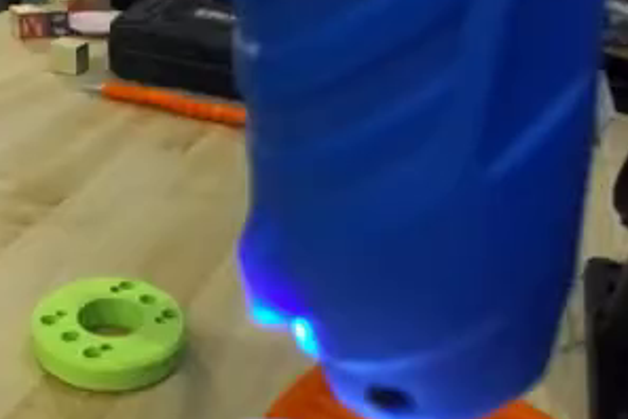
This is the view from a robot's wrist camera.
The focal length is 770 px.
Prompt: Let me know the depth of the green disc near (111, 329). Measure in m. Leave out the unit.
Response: 0.456

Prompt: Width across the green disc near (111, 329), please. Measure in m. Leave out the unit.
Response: 0.084

